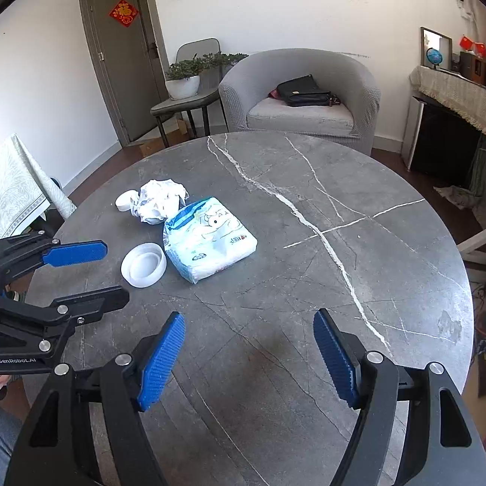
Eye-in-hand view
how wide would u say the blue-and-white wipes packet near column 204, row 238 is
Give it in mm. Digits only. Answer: 61
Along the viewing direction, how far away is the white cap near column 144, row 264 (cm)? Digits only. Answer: 18.4
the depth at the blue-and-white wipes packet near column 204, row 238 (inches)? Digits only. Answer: 7.0
